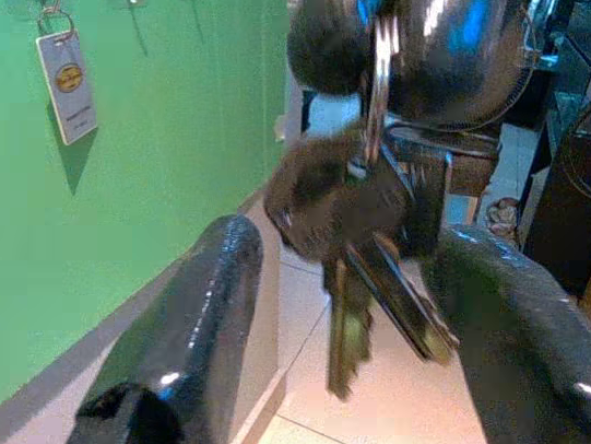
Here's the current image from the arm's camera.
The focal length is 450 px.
What's the distance to the spot at pixel (225, 73) from the camera position?
About 53.2cm.
Is the spot at pixel (11, 272) less than 60cm away from where the picture was taken?
Yep
What's the depth of the spot at pixel (157, 127) in this frame?
Around 44.1cm.
How far is the spot at pixel (3, 171) from where the picture was taken?
Around 30.6cm.
Is it the spot at pixel (307, 235) or the spot at pixel (173, 171) that's farther from the camera?
The spot at pixel (173, 171) is more distant.
